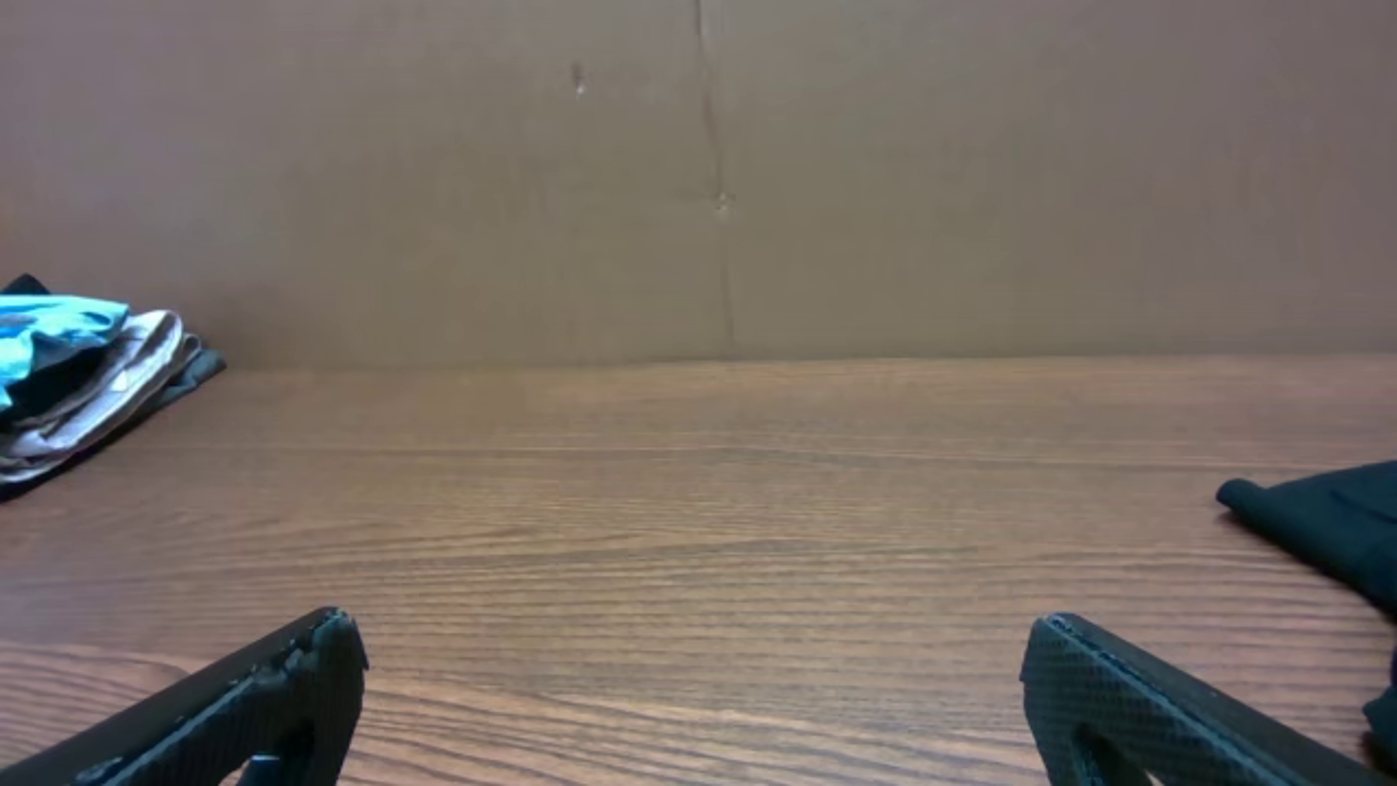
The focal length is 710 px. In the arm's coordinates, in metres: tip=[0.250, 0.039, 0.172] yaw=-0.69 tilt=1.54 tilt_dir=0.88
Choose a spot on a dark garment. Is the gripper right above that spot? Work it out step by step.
Dark garment: at (1326, 514)
Where the gripper would land: below the picture
Gap right in the picture ≈ 0.303 m
Gap up in the picture ≈ 0.223 m
Picture right, in the arm's axes = (cos(yaw), sin(yaw)) = (cos(-0.69), sin(-0.69)) = (0.771, -0.637)
Picture up, in the arm's axes = (-sin(yaw), cos(yaw)) = (0.637, 0.771)
Move = gap right × picture right + gap up × picture up = 0.303 × (0.771, -0.637) + 0.223 × (0.637, 0.771) = (0.376, -0.021) m
Goal = tip + move = (0.250, 0.039) + (0.376, -0.021) = (0.626, 0.018) m
Length of the move = √(0.376² + (-0.021)²) = 0.377 m
Lined up (within 0.02 m)? 0.377 ≥ 0.02, so no
